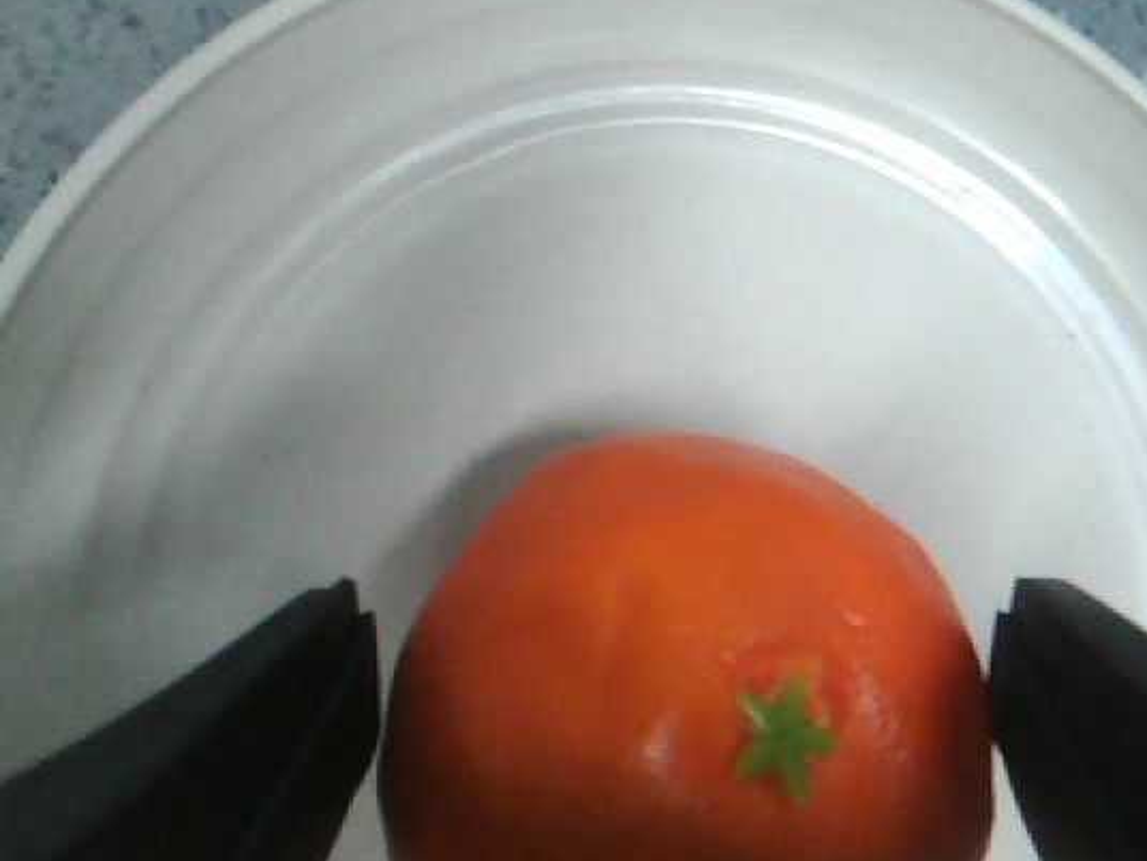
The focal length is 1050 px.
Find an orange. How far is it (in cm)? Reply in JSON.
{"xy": [687, 733], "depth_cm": 9.6}
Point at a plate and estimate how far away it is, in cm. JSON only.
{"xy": [482, 206], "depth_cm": 15.7}
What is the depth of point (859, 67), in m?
0.159
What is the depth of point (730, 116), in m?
0.161
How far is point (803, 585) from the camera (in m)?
0.103
